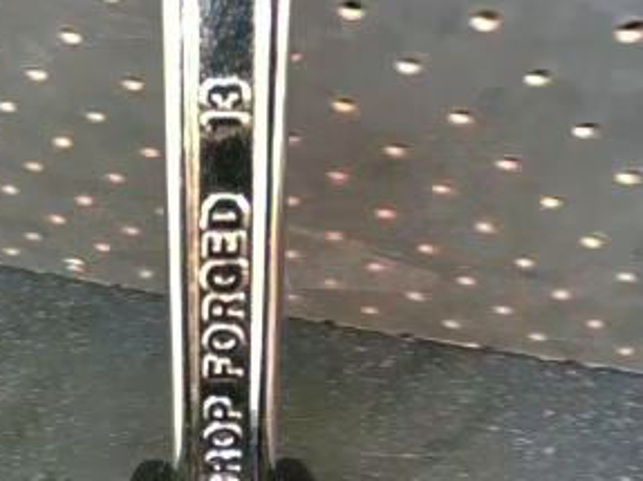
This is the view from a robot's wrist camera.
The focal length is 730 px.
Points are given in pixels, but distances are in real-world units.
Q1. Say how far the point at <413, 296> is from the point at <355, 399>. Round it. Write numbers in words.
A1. Four centimetres.

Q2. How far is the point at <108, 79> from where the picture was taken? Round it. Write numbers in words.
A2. Eighteen centimetres.

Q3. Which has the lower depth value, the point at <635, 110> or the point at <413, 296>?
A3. The point at <635, 110>.

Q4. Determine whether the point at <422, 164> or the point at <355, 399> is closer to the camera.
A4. The point at <422, 164>.

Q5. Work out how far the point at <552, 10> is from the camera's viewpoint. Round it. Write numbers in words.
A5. Fifteen centimetres.

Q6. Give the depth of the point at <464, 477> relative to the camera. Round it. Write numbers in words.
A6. Twenty-four centimetres.

